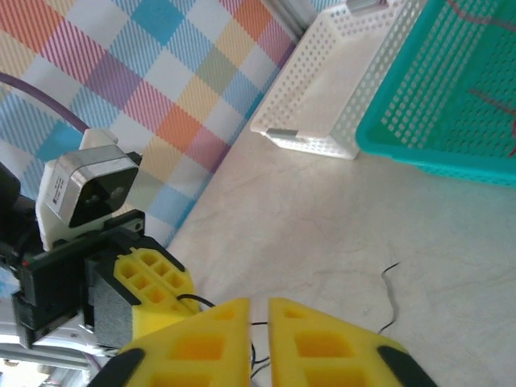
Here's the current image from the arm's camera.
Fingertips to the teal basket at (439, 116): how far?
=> about 419 millimeters
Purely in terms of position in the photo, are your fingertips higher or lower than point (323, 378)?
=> higher
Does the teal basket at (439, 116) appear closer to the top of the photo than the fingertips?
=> yes
